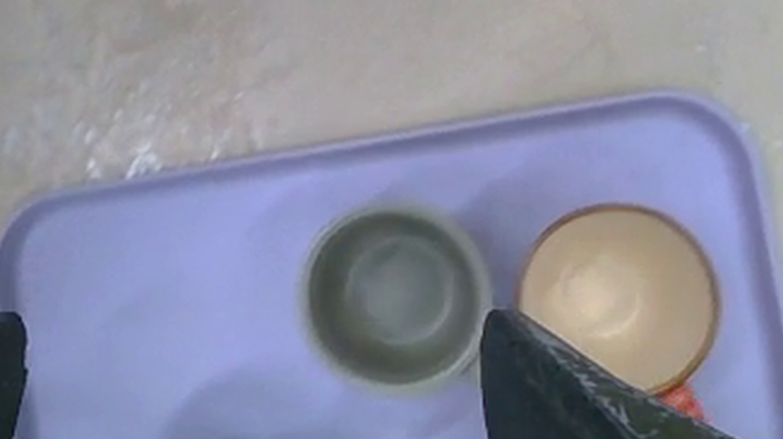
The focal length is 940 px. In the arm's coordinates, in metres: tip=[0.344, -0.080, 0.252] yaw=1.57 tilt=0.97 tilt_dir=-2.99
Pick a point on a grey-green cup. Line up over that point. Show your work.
Grey-green cup: at (395, 281)
Where the gripper would land: (395, 306)
Error right in the picture ≈ 0.000 m
Error up in the picture ≈ 0.009 m
Picture right, in the arm's axes = (cos(yaw), sin(yaw)) = (cos(1.57), sin(1.57)) = (0.001, 1.000)
Picture up, in the arm's axes = (-sin(yaw), cos(yaw)) = (-1.000, 0.001)
Move = error right * picture right + error up * picture up = 0.000 * (0.001, 1.000) + 0.009 * (-1.000, 0.001) = (-0.009, 0.000) m
Goal = tip + move = (0.344, -0.080) + (-0.009, 0.000) = (0.335, -0.080) m
Distance to move = sqrt((-0.009)^2 + 0.000^2) = 0.009 m
Lined up before moving (within 0.02 m)? 0.009 < 0.02, so yes
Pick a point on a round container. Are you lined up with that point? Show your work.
Round container: at (618, 277)
Where the gripper would land: (395, 306)
Error right in the picture ≈ 0.078 m
Error up in the picture ≈ 0.010 m
Picture right, in the arm's axes = (cos(yaw), sin(yaw)) = (cos(1.57), sin(1.57)) = (0.001, 1.000)
Picture up, in the arm's axes = (-sin(yaw), cos(yaw)) = (-1.000, 0.001)
Move = error right * picture right + error up * picture up = 0.078 * (0.001, 1.000) + 0.010 * (-1.000, 0.001) = (-0.010, 0.078) m
Goal = tip + move = (0.344, -0.080) + (-0.010, 0.078) = (0.334, -0.002) m
Distance to move = sqrt((-0.010)^2 + 0.078^2) = 0.079 m
Lined up (within 0.02 m)? 0.079 >= 0.02, so no
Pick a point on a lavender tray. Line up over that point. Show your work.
Lavender tray: at (150, 286)
Where the gripper would land: (395, 306)
Error right in the picture ≈ -0.103 m
Error up in the picture ≈ 0.008 m
Picture right, in the arm's axes = (cos(yaw), sin(yaw)) = (cos(1.57), sin(1.57)) = (0.001, 1.000)
Picture up, in the arm's axes = (-sin(yaw), cos(yaw)) = (-1.000, 0.001)
Move = error right * picture right + error up * picture up = -0.103 * (0.001, 1.000) + 0.008 * (-1.000, 0.001) = (-0.008, -0.103) m
Goal = tip + move = (0.344, -0.080) + (-0.008, -0.103) = (0.336, -0.183) m
Distance to move = sqrt((-0.008)^2 + (-0.103)^2) = 0.103 m
Lined up before moving (within 0.02 m)? 0.103 >= 0.02, so no
